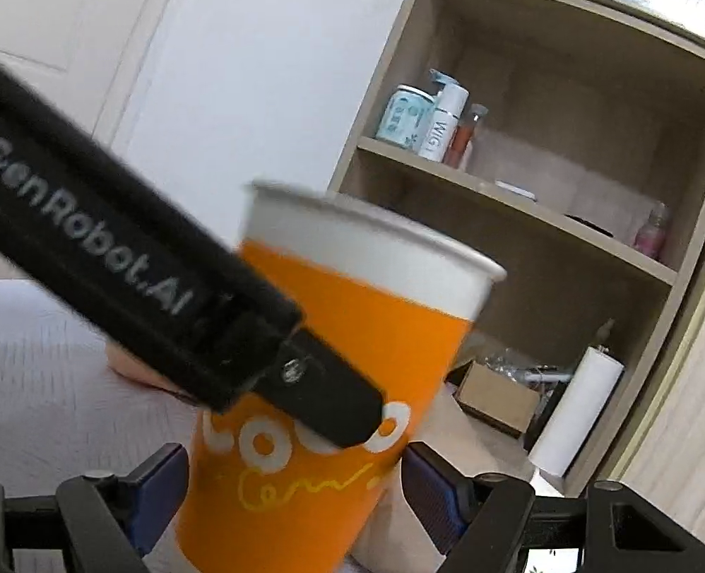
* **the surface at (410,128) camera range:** 717 millimetres
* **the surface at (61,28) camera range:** 1050 millimetres
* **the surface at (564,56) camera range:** 784 millimetres
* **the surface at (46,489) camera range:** 166 millimetres
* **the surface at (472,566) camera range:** 64 millimetres
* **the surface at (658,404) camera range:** 516 millimetres
